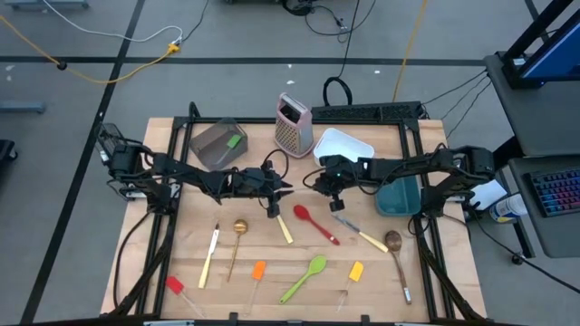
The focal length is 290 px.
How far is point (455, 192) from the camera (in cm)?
80.7
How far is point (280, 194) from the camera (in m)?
0.906
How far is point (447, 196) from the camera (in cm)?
83.8
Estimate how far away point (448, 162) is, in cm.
67.6
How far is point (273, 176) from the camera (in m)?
0.850
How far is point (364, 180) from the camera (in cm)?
80.0
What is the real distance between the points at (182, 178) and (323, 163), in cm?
42.5
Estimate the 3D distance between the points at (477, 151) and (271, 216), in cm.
57.3
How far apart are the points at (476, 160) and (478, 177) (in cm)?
4.2
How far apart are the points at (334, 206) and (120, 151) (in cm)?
60.5
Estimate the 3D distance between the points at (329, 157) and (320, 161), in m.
0.036
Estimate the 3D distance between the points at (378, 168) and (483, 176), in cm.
24.2
